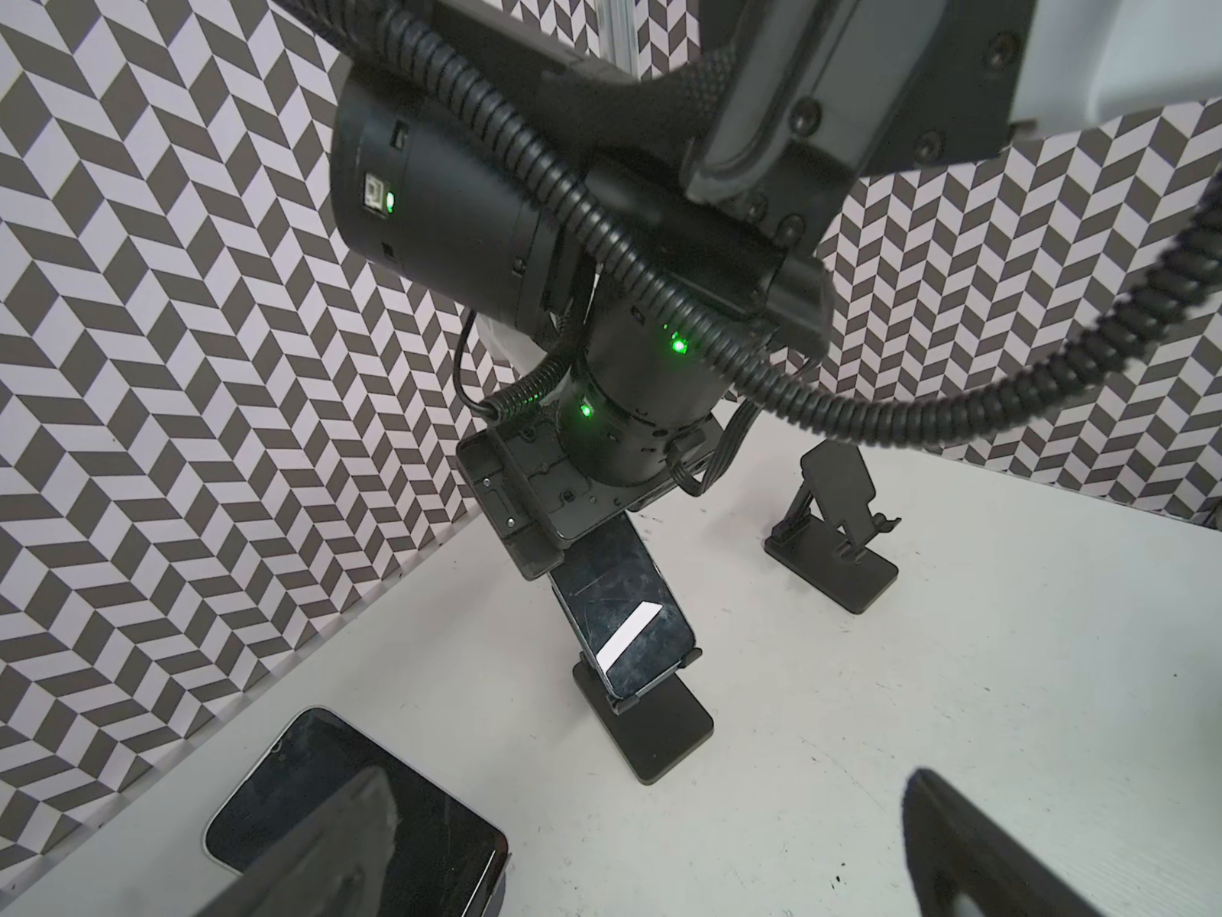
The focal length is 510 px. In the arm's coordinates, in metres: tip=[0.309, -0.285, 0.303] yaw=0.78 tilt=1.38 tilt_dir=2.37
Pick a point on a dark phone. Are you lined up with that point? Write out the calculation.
Dark phone: pixel (452, 851)
Spot straight below the gripper: below the image
Offset right in the image ≈ -0.127 m
Offset up in the image ≈ 0.068 m
Image right, in the arm's axes = (cos(yaw), sin(yaw)) = (cos(0.78), sin(0.78)) = (0.711, 0.703)
Image up, in the arm's axes = (-sin(yaw), cos(yaw)) = (-0.703, 0.711)
Move = offset right · image right + offset up · image up = -0.127 · (0.711, 0.703) + 0.068 · (-0.703, 0.711) = (-0.138, -0.041) m
Goal = tip + move = (0.309, -0.285) + (-0.138, -0.041) = (0.171, -0.326) m
Distance to move = √((-0.138)² + (-0.041)²) = 0.144 m
Lined up (within 0.02 m)? 0.144 ≥ 0.02, so no
